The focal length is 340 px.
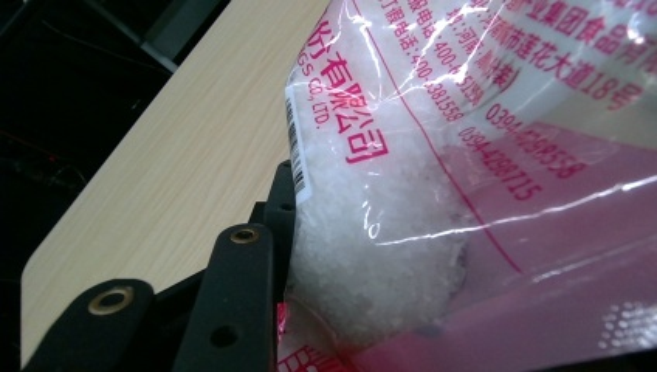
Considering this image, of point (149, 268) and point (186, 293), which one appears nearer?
point (186, 293)

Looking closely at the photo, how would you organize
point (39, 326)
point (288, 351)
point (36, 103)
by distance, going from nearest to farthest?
point (288, 351)
point (39, 326)
point (36, 103)

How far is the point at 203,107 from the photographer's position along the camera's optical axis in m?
0.358

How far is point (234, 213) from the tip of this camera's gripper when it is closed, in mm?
168

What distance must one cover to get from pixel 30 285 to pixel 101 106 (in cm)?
131.2

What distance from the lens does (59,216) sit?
125.6 centimetres

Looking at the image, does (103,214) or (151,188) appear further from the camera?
(103,214)

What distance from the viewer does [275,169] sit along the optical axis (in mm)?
255

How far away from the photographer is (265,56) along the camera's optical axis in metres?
0.335

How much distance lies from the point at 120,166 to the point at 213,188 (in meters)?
0.197

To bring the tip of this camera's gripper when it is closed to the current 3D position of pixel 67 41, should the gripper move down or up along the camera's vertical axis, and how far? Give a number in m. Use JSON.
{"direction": "up", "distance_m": 0.575}

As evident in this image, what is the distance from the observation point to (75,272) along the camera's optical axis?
35.1cm

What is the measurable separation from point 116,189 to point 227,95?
0.173m

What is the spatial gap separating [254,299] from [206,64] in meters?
0.404

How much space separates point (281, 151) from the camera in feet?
0.852

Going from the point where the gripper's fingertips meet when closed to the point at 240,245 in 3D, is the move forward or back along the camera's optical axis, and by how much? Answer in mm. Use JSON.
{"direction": "back", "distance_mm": 39}

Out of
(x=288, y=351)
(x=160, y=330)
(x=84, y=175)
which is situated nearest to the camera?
(x=160, y=330)

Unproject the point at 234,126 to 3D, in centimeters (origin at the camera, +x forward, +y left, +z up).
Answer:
(30.9, 8.6, 5.5)

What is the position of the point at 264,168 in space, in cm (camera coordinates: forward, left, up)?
(26.2, 5.0, 1.4)

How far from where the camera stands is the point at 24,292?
1.301 ft

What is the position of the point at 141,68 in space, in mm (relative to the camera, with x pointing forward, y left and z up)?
(1507, 842, 529)

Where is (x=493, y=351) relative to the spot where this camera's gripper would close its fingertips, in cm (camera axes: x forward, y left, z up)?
(-5.6, -1.8, -2.5)

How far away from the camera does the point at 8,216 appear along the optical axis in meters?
1.149

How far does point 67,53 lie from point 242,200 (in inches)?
61.05

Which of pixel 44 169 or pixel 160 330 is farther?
pixel 44 169

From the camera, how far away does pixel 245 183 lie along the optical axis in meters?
0.266

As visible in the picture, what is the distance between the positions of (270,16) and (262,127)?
16.0 cm
